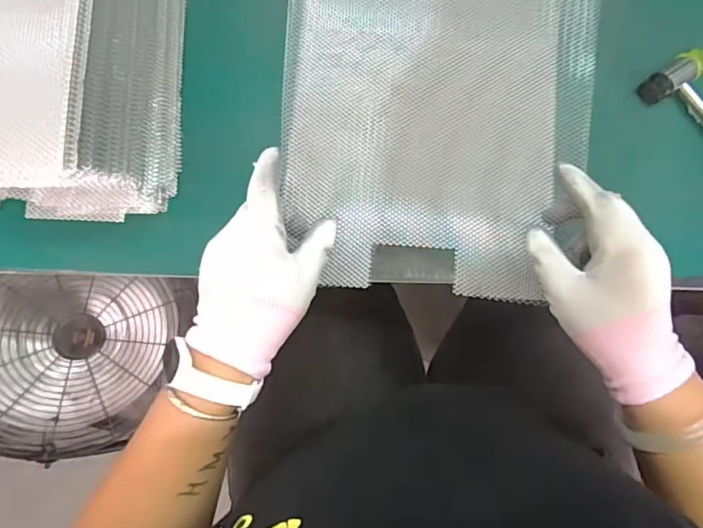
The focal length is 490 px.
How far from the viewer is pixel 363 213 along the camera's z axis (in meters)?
0.430

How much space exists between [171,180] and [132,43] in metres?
0.122

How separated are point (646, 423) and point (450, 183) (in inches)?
9.26

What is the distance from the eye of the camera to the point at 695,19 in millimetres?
467

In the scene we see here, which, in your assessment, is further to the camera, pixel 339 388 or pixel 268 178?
pixel 339 388

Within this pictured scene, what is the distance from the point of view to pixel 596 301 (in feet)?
1.106

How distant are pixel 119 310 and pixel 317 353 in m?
0.543

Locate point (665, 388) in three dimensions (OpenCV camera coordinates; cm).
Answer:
(21.4, 8.4, 33.0)

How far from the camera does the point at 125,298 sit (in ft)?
3.118

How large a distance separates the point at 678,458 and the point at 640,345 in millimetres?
81

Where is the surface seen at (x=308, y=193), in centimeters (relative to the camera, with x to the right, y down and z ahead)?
(-3.6, -6.0, 41.1)

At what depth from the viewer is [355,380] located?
57.4 cm

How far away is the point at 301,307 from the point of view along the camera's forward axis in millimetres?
366

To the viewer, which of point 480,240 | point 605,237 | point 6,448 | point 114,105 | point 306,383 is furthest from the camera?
point 6,448

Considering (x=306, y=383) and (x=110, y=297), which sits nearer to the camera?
(x=306, y=383)

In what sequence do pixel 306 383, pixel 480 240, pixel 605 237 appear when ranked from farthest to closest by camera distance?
pixel 306 383, pixel 480 240, pixel 605 237

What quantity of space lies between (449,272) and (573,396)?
0.803 feet

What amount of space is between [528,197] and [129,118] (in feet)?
1.115

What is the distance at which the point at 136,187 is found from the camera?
420 mm

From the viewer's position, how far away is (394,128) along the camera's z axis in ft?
1.385

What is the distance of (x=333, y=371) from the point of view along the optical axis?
574 millimetres

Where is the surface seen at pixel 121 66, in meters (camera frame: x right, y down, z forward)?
(-0.183, -0.158, 0.385)

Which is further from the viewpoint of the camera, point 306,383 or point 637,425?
point 306,383
